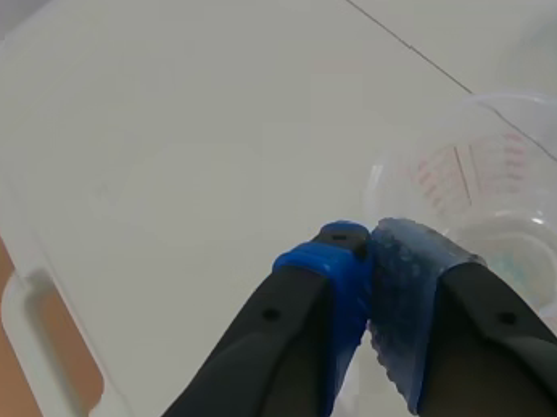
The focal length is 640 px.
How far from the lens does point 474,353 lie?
0.281ft

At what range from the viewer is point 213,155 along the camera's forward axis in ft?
1.321

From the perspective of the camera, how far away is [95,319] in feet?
1.225

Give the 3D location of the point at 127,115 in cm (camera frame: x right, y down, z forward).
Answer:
(-10.3, -6.4, 44.5)

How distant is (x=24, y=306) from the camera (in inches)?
16.18

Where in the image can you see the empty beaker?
[509, 206]

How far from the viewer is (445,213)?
30.5 cm

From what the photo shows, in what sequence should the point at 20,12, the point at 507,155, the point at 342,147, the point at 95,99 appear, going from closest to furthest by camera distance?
the point at 507,155 → the point at 342,147 → the point at 95,99 → the point at 20,12

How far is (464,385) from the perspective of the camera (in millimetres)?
89

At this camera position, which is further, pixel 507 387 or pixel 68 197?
pixel 68 197

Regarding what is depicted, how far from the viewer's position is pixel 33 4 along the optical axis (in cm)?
66.3

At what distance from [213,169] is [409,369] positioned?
0.990ft

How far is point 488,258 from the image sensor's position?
0.305 metres

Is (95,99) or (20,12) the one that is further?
(20,12)

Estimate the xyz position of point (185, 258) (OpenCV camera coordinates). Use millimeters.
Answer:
(-54, 29, 373)

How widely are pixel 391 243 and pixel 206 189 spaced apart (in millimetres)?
287

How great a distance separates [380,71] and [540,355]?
1.077 feet
